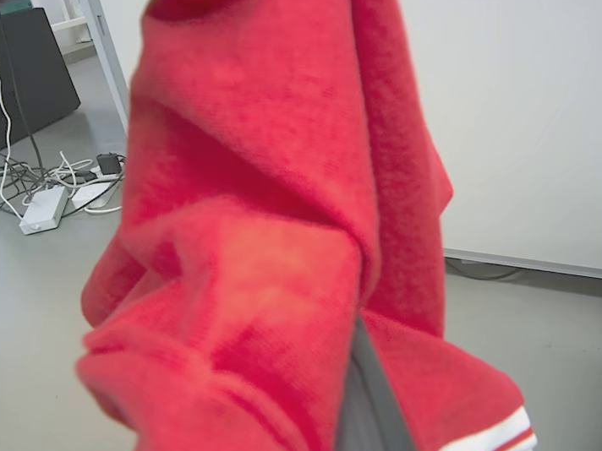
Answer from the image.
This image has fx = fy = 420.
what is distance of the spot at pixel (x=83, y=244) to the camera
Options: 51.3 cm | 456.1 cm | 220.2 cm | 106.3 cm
106.3 cm
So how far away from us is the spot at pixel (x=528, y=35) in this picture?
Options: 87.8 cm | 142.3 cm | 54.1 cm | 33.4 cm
54.1 cm
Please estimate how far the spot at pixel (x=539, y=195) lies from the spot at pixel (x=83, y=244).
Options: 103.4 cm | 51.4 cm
103.4 cm
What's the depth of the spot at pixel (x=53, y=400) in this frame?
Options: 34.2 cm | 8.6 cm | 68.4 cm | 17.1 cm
68.4 cm
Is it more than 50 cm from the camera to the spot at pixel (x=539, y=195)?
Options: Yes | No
Yes
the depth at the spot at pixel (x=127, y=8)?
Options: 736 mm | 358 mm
736 mm
